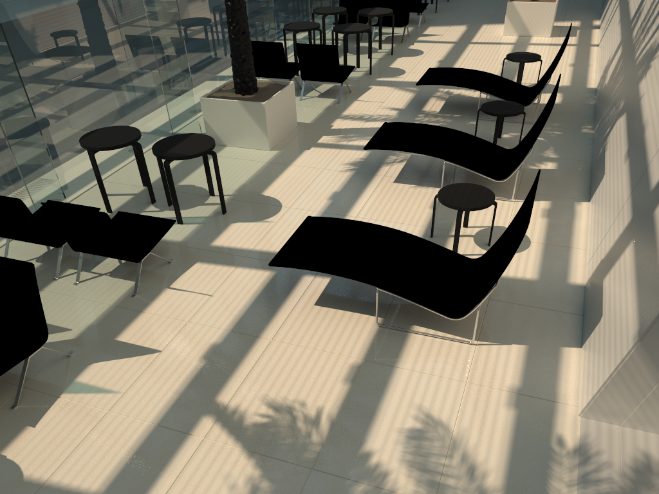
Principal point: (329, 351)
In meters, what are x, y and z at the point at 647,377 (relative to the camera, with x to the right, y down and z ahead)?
(2.03, 0.17, 3.58)

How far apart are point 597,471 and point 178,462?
2.76 meters

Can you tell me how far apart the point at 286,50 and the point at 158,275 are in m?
7.29

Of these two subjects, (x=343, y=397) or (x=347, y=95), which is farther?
(x=347, y=95)

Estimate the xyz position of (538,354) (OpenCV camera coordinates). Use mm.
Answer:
(1670, 27, 4488)

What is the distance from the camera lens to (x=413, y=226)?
6.13 meters

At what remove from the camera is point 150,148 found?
8.11m

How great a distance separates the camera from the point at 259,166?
7485 millimetres

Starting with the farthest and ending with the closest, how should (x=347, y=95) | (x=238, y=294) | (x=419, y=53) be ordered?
(x=419, y=53), (x=347, y=95), (x=238, y=294)

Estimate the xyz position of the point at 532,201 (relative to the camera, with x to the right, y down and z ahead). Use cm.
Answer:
(145, -108, 401)

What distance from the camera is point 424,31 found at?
42.5 feet

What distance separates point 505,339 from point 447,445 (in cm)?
127

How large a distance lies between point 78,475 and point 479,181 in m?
5.56

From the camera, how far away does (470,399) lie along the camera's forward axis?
4145 mm

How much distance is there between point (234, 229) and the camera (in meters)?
6.22

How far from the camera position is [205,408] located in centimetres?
418

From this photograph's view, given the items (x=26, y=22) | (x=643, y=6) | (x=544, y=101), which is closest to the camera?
(x=26, y=22)

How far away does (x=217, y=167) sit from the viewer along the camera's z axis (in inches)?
242

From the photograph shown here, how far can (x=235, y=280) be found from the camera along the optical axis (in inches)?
215

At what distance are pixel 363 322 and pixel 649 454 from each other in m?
2.35

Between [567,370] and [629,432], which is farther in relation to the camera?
[567,370]

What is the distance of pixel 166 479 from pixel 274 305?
1.98 m

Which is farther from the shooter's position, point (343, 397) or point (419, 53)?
point (419, 53)
